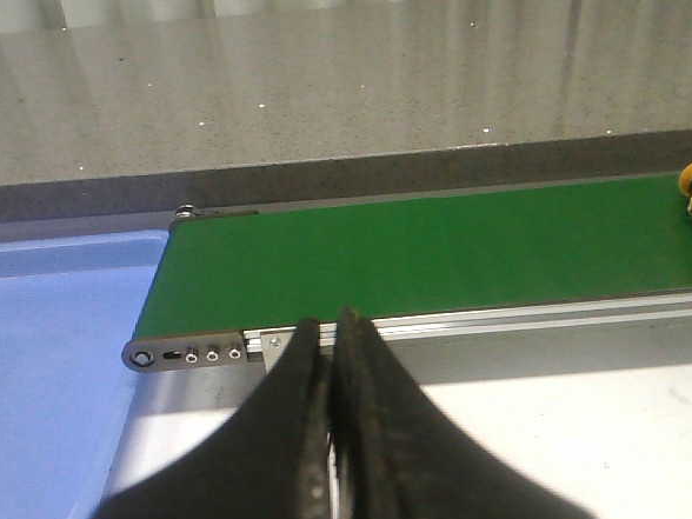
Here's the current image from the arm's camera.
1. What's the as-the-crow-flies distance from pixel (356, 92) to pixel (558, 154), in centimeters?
Just about 25.3 centimetres.
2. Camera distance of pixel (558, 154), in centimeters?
Estimated at 54.5 centimetres.
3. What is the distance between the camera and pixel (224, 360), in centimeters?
Looks like 39.2 centimetres.
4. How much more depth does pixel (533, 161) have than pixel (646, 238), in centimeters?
About 10.9 centimetres.
